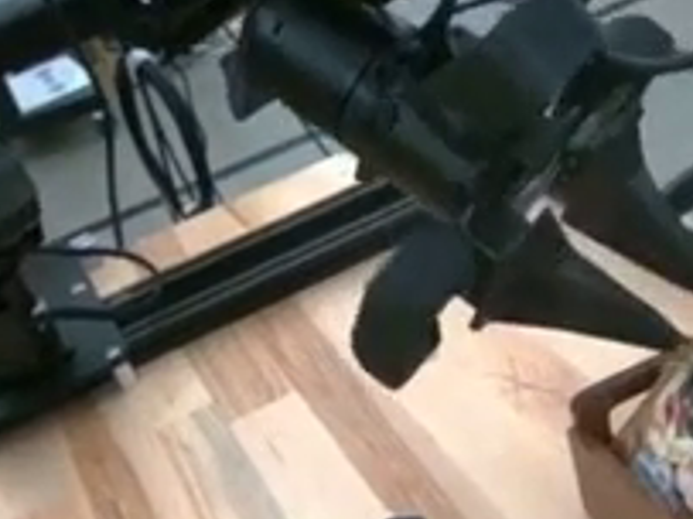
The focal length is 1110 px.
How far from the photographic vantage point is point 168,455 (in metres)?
0.635

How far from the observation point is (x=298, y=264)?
2.468ft

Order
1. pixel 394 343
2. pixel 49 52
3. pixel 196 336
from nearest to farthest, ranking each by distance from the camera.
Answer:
pixel 394 343
pixel 196 336
pixel 49 52

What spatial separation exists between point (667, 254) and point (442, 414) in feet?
0.624

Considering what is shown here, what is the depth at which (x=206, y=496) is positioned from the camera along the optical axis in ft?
1.941

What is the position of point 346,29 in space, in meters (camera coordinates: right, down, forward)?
(0.001, -0.087, 0.435)

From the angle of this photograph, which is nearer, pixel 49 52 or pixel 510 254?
pixel 510 254

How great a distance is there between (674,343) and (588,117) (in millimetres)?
96

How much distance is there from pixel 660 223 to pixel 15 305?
406mm

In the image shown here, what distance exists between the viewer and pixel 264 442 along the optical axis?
2.034 feet

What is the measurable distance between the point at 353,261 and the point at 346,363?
115mm

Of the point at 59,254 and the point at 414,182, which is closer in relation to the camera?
the point at 414,182

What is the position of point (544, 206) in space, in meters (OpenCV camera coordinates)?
(0.076, -0.020, 0.419)

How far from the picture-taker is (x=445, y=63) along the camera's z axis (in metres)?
0.426

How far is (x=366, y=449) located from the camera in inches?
23.20

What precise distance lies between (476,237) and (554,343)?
239mm

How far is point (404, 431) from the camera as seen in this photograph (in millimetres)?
594

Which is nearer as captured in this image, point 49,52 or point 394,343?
point 394,343

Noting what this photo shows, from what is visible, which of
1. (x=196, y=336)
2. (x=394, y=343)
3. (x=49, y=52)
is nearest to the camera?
(x=394, y=343)

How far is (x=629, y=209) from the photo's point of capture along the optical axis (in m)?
0.447

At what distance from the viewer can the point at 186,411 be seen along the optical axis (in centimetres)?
66.7

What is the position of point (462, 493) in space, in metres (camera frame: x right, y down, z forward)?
(0.058, 0.116, 0.539)

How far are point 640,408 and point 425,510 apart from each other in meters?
0.125
